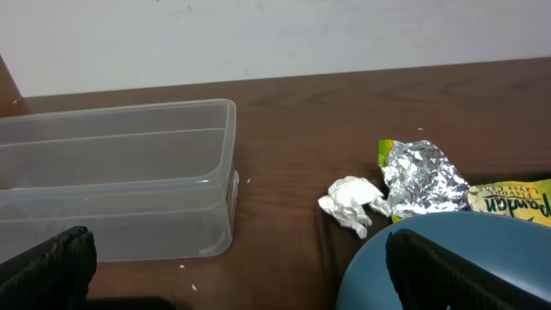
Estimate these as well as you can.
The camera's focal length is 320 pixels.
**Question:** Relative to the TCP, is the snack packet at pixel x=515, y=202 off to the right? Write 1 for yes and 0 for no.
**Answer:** 1

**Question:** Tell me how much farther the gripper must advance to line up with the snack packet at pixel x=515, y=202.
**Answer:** That'd be 0.125 meters.

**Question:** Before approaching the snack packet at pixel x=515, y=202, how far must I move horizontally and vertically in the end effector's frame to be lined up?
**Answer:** Go 0.213 meters to the right and 0.082 meters down.

